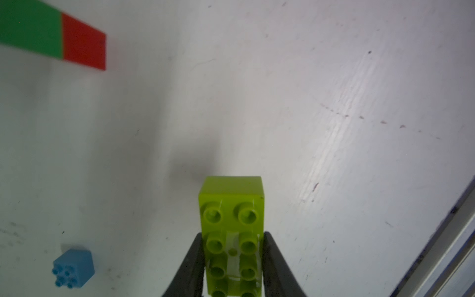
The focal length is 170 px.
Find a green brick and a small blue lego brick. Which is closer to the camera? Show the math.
Green brick: pixel (231, 196), depth ≈ 7.5 cm
Small blue lego brick: pixel (73, 269), depth ≈ 19.5 cm
Compare the depths: 7.5 < 19.5
Answer: green brick
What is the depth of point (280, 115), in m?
0.15
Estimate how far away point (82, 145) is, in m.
0.18
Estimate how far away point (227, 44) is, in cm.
14.8
